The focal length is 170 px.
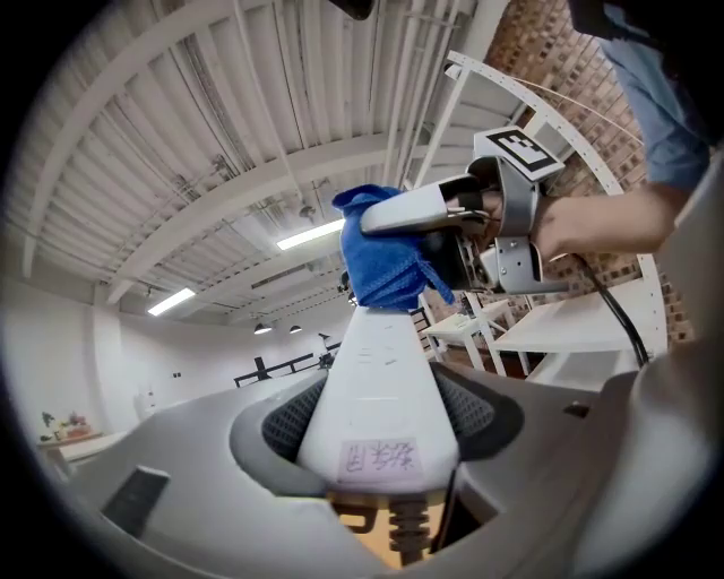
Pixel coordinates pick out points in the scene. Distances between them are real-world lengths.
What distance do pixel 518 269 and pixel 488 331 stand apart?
3.964ft

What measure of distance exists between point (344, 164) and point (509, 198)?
1.893 metres

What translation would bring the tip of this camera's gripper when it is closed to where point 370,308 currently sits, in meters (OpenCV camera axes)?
(-0.009, -0.036, 0.029)

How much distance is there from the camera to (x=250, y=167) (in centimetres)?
134.8

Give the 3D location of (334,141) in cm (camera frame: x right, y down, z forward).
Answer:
(-39.6, -153.3, 145.9)

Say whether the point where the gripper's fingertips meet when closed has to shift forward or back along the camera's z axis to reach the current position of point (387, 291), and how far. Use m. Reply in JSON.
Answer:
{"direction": "forward", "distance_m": 0.025}

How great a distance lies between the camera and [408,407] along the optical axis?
2.39 inches

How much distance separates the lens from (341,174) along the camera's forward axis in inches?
76.78

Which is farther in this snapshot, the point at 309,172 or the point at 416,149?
the point at 416,149

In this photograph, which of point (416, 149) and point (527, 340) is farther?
point (416, 149)

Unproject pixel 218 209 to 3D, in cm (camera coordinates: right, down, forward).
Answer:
(-156.1, -79.1, 131.1)

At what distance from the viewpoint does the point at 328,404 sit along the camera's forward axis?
0.065 meters

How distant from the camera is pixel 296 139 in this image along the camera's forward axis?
1.317 metres

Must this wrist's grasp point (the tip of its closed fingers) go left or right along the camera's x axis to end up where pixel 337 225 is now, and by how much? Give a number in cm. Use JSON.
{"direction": "left", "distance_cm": 44.3}

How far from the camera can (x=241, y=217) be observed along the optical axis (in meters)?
1.842

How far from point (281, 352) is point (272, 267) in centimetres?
246.8

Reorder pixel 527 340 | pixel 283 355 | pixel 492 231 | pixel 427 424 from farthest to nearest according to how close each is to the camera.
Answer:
pixel 283 355
pixel 527 340
pixel 492 231
pixel 427 424

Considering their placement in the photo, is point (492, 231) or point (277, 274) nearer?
point (492, 231)

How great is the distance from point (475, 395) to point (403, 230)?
0.116 meters

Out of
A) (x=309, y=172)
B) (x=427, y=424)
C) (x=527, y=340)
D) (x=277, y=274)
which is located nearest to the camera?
(x=427, y=424)

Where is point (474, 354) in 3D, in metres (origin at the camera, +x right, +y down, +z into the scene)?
(0.753, 0.497, 1.098)

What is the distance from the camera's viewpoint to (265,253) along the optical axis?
2.734 m

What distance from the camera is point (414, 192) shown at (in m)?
0.116

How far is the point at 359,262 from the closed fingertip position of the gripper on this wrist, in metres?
0.082

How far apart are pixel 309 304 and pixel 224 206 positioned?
330.2 centimetres

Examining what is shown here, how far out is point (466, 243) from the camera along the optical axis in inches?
5.44

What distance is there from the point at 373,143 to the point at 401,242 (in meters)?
2.027
